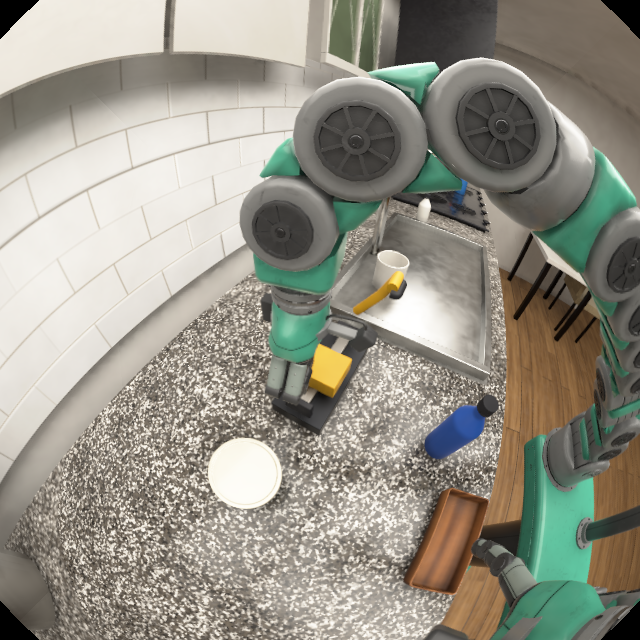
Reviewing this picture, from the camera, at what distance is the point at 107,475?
0.303 metres

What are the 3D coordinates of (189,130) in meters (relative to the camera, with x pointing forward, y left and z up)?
(0.433, 0.308, 0.447)

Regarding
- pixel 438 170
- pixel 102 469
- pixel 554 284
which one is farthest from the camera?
pixel 554 284

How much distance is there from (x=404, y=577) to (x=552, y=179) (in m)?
0.498

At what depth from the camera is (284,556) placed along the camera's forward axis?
269mm

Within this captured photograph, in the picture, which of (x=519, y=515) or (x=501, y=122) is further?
(x=519, y=515)

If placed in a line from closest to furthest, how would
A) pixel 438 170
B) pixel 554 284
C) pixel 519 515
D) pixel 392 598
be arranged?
pixel 438 170 < pixel 392 598 < pixel 519 515 < pixel 554 284

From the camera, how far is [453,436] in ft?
1.062

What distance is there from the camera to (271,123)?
643mm

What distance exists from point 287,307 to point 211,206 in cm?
56.4

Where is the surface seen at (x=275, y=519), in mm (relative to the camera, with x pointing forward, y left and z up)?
(313, 70, -313)

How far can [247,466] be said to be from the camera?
302mm

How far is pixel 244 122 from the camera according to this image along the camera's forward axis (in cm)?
55.6

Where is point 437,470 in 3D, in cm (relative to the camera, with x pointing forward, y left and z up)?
(37.4, -21.2, -27.2)

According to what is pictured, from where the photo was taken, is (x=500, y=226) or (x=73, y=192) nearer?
(x=73, y=192)

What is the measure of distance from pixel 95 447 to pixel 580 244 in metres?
0.738

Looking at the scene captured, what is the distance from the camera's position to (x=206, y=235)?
2.141 ft

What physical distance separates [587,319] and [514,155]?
4168mm

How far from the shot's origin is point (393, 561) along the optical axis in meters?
0.263

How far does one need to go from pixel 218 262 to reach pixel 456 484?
89.6 cm

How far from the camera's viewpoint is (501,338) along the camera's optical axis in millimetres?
609

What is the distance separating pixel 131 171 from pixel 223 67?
0.359 metres

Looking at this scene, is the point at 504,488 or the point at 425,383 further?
the point at 504,488
